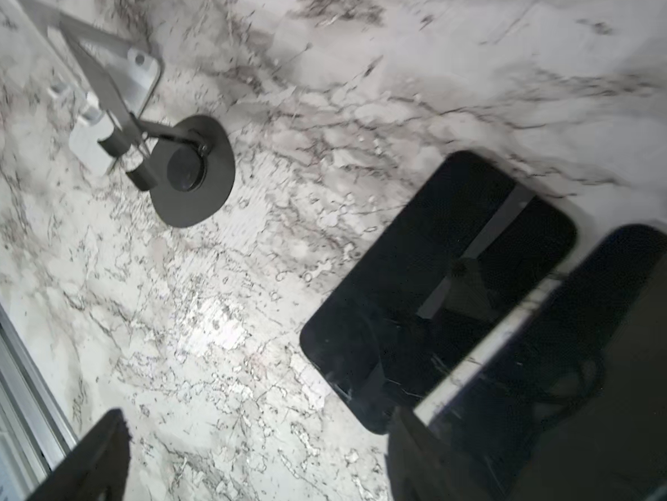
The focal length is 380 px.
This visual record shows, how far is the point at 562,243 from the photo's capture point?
210mm

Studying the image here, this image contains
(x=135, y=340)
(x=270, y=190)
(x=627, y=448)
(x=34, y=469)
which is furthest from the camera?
(x=34, y=469)

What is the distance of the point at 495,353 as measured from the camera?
0.218m

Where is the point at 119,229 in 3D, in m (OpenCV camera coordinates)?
(-0.186, -0.017, 0.297)

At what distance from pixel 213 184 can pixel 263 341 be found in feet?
0.372

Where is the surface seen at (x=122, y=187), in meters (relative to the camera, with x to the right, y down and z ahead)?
(-0.186, -0.051, 0.299)

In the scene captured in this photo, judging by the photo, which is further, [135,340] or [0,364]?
[0,364]

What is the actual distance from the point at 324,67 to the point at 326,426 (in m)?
0.218

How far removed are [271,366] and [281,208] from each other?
99 millimetres

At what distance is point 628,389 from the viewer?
0.202 meters

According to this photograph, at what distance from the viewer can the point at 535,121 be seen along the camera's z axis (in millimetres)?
223

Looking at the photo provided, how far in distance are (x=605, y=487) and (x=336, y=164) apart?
0.193 m

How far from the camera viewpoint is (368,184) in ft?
0.799

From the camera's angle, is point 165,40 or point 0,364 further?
point 0,364

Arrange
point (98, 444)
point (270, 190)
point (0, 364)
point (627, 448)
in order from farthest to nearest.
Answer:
point (0, 364)
point (270, 190)
point (627, 448)
point (98, 444)

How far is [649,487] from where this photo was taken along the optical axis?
19.9cm

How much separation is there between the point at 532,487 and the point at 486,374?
0.048 meters

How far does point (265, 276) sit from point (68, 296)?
0.203 metres

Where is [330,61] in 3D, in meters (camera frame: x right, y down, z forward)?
(-0.004, -0.121, 0.254)

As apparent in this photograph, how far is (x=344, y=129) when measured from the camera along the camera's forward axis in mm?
249

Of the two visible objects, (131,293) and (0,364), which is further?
(0,364)

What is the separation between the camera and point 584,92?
218mm

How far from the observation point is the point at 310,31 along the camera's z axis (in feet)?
0.849
